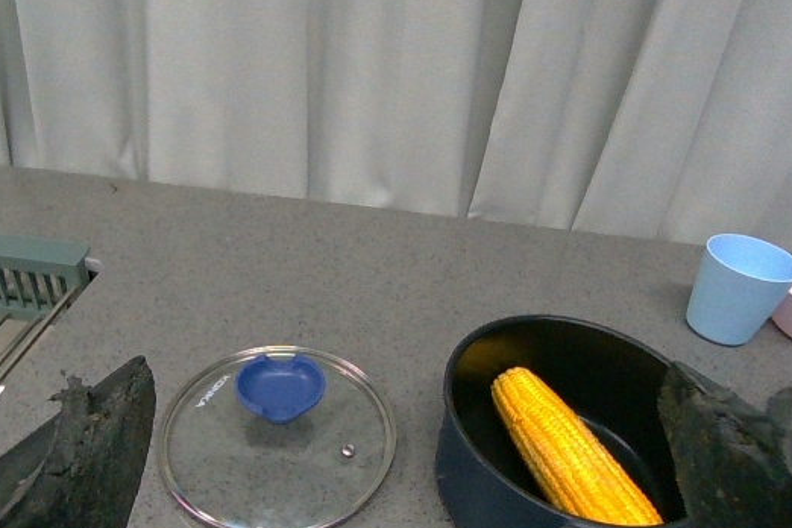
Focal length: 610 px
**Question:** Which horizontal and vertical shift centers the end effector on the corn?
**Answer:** 0.127 m right, then 0.215 m down.

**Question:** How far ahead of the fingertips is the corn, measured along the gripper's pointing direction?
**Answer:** Roughly 0.163 m.

